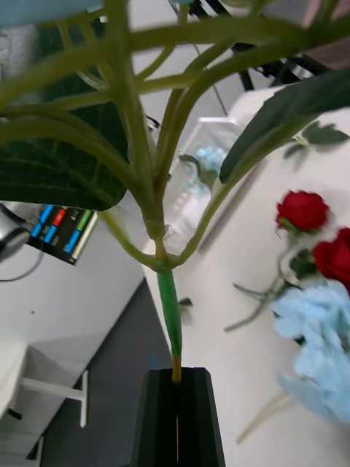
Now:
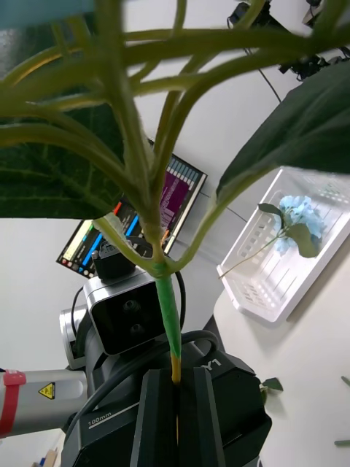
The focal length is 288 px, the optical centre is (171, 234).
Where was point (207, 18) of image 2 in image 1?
out of view
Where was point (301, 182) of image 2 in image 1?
[215, 136]
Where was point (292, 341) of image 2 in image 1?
[201, 268]
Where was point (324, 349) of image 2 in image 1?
[224, 267]
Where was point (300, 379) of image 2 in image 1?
[205, 294]
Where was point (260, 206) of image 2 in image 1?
[181, 157]
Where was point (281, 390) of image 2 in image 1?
[191, 305]
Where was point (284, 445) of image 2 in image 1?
[190, 344]
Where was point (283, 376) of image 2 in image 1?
[193, 296]
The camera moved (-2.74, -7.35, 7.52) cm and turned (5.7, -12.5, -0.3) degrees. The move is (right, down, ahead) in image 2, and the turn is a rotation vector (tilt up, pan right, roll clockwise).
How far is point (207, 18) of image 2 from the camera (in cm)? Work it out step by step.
Match in image 1: out of view, so can't triangulate
Depth by eye ~ 185.0 cm
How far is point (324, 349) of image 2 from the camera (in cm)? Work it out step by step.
Match in image 1: (224, 267)
Lens distortion: small
Corrected for the turn = (224, 267) rotated by (-5.7, 12.5, 0.3) degrees = (294, 300)
Parallax in y = 300 - 349 = -49 px
Pixels from centre = 300 - 234 = 66 px
Depth = (focal length * move down - pixels from centre * move ahead) / parallax = (288 * (-7.35) - 66 * 7.52) / (-49) = (-2116.8 - 496.32) / (-49) = -2613.12 / (-49) = 53.3 cm
